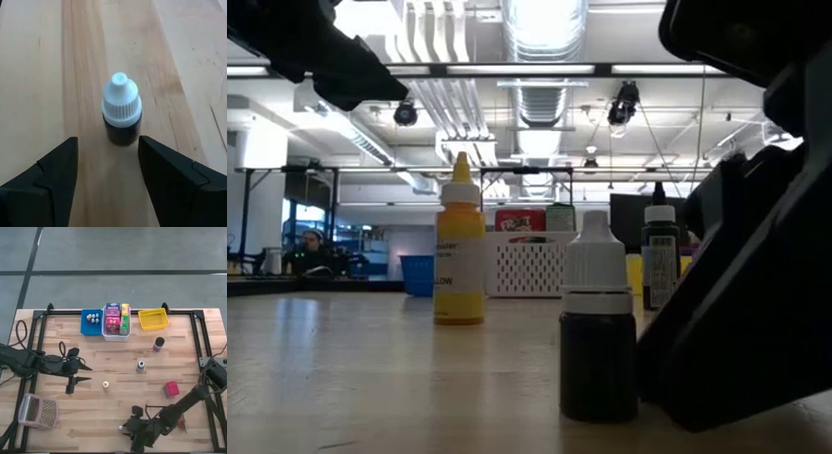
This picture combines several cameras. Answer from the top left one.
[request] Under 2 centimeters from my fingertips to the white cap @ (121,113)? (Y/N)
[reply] N
